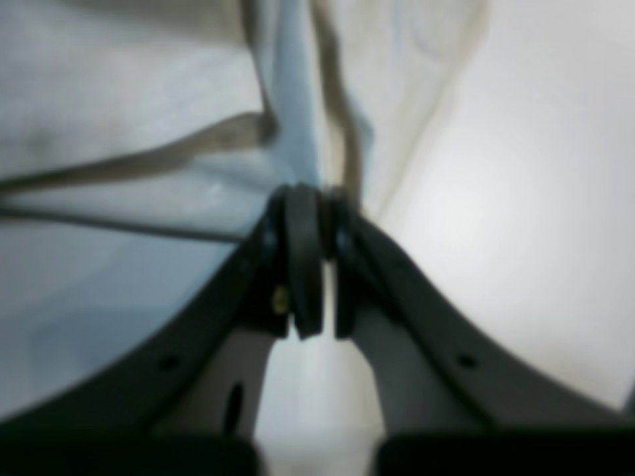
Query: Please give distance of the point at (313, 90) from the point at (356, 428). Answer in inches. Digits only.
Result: 5.3
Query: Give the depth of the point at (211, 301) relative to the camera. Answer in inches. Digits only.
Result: 2.9
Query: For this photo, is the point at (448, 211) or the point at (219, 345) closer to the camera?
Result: point at (219, 345)
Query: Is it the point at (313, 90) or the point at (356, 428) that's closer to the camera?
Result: point at (313, 90)
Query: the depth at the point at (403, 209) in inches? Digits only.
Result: 4.9
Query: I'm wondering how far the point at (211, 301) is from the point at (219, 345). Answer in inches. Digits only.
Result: 0.5
